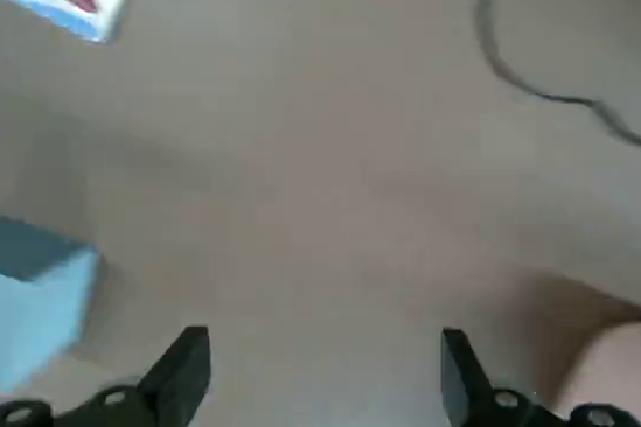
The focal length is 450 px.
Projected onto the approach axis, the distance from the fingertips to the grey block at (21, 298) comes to 0.15 m.
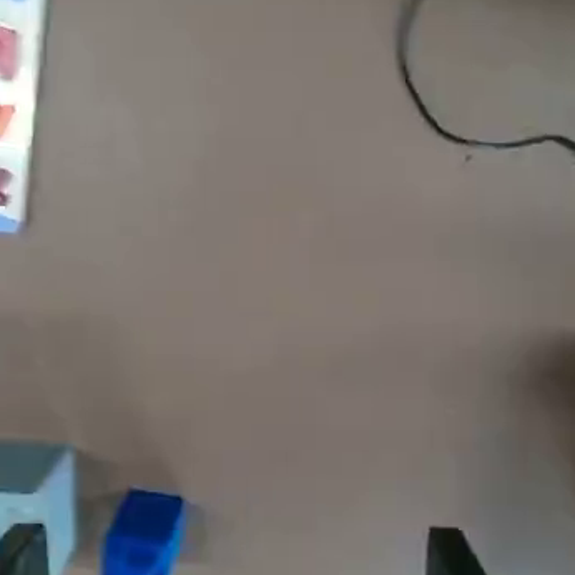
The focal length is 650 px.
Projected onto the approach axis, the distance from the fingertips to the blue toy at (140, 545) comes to 0.27 m.
